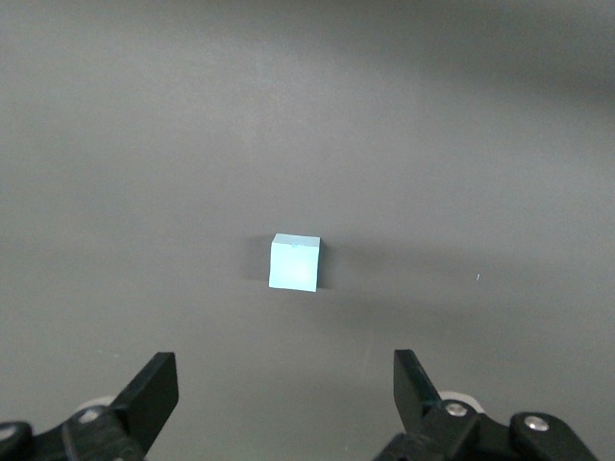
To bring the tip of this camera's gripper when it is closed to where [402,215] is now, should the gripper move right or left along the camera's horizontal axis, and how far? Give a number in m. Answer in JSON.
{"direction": "right", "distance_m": 0.134}

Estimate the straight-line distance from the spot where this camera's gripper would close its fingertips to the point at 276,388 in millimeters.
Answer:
442

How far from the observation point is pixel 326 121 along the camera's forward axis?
0.48 m

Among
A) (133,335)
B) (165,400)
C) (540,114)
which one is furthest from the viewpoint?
(133,335)

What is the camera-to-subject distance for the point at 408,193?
49.8 centimetres

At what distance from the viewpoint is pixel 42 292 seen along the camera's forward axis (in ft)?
1.81

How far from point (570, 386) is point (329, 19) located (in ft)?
2.02

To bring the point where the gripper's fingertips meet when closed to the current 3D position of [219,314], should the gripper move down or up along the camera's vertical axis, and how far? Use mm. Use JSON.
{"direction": "down", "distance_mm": 55}

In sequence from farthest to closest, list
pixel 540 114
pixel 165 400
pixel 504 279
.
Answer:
pixel 504 279 → pixel 540 114 → pixel 165 400

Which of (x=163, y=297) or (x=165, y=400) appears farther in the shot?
(x=163, y=297)

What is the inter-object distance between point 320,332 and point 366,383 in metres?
0.11

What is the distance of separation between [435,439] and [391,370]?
1.616ft

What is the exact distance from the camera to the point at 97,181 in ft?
1.69

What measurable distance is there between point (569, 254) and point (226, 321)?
49.1cm

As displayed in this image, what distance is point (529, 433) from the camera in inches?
3.68

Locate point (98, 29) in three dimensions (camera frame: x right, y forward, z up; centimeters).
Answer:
(-27.2, 47.4, 26.4)

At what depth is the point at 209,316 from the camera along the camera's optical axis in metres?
0.55

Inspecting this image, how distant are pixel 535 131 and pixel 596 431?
459 mm

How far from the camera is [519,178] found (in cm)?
48.7

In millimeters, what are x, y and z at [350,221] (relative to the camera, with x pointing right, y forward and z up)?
(54, 510, 18)

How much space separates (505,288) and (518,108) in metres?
0.24

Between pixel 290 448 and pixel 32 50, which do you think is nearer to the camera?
pixel 32 50

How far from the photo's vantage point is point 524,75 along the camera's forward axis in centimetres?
46.1

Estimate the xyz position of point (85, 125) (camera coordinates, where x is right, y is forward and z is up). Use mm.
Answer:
(-305, 500, 148)

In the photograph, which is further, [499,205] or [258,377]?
[258,377]

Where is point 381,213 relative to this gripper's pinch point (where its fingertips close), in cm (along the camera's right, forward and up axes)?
(10.7, 34.1, 9.1)

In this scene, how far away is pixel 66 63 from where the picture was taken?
1.590 ft
